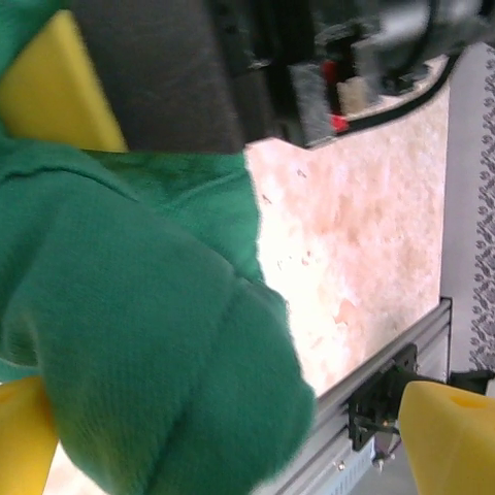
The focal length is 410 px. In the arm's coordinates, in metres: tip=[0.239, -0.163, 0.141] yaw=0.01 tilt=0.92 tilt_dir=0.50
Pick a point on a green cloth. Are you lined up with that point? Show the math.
Green cloth: pixel (99, 273)
Spot straight below the gripper: (8, 312)
Error right in the picture ≈ -0.021 m, after correcting for the viewing angle (in raw pixels, the point is right of the landing spot)
Error up in the picture ≈ 0.029 m
Picture right, in the arm's axes = (cos(yaw), sin(yaw)) = (cos(0.01), sin(0.01)) = (1.000, 0.010)
Picture up, in the arm's axes = (-sin(yaw), cos(yaw)) = (-0.010, 1.000)
Move = error right × picture right + error up × picture up = -0.021 × (1.000, 0.010) + 0.029 × (-0.010, 1.000) = (-0.021, 0.029) m
New position = tip + move = (0.239, -0.163) + (-0.021, 0.029) = (0.218, -0.134) m
Length of the move = √((-0.021)² + 0.029²) = 0.036 m
Lined up (within 0.02 m)? 0.036 ≥ 0.02, so no
